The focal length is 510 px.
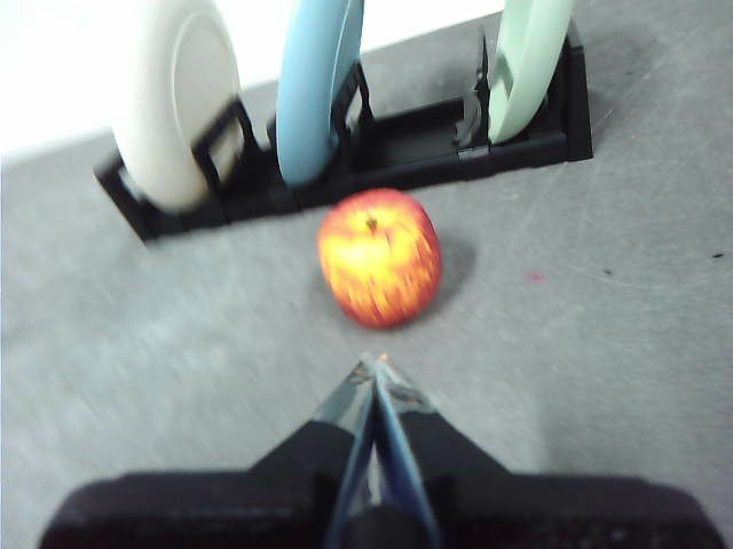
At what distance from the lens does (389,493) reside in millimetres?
101

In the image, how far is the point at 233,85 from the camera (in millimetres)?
494

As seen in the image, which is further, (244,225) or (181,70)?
(244,225)

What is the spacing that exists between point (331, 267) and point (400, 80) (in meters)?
0.40

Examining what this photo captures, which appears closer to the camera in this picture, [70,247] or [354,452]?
[354,452]

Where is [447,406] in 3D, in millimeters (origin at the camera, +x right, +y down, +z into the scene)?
(35, 65, 250)

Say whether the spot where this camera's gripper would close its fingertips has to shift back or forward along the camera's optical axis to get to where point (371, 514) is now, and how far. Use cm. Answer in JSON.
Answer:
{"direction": "back", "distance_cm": 5.2}

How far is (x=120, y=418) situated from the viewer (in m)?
0.32

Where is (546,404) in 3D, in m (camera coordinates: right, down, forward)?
(0.077, 0.060, 0.234)

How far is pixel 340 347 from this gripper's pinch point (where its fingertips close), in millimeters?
174

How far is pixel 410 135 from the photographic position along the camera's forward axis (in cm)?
47.9

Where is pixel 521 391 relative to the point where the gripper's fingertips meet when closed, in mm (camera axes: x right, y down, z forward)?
(69, 30, 109)

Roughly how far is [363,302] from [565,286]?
11.1 cm

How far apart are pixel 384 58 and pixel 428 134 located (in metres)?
0.27

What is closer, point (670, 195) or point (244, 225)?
point (670, 195)

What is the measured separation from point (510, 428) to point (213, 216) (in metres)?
0.33

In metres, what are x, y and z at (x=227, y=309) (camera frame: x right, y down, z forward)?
(-0.106, 0.026, 0.369)

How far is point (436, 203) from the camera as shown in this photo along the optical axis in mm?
388

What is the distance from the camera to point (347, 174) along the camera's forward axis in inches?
16.40

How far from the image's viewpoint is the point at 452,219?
0.37 metres

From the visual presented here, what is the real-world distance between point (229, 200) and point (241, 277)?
0.318 feet

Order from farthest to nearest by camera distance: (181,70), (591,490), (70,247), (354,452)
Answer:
(70,247), (181,70), (354,452), (591,490)

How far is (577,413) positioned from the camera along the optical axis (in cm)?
22.6

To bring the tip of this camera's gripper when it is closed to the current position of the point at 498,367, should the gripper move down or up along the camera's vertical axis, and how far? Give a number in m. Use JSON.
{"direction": "down", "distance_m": 0.021}

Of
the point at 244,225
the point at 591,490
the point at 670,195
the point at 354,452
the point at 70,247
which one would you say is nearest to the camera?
the point at 591,490

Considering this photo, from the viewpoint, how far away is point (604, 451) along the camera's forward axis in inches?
8.28

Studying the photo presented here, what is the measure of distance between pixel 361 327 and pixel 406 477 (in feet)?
0.74
